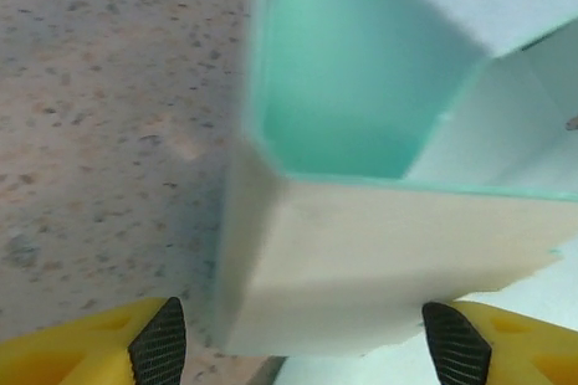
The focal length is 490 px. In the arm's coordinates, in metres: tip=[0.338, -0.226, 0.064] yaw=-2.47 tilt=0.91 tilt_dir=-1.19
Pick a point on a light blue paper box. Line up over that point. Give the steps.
Light blue paper box: pixel (454, 4)
Spot straight below the gripper: (303, 325)
Gap right in the picture: about 0.000 m
Gap up in the picture: about 0.037 m
Picture right, in the arm's axes = (cos(yaw), sin(yaw)) = (cos(-2.47), sin(-2.47)) = (-0.783, -0.622)
Picture up, in the arm's axes = (-sin(yaw), cos(yaw)) = (0.622, -0.783)
Move = gap right * picture right + gap up * picture up = 0.000 * (-0.783, -0.622) + 0.037 * (0.622, -0.783) = (0.023, -0.029) m
Target = tip + move = (0.338, -0.226) + (0.023, -0.029) = (0.361, -0.255) m
Distance to move = sqrt(0.023^2 + (-0.029)^2) = 0.037 m
Lined up before the move (within 0.02 m)? 0.037 >= 0.02, so no
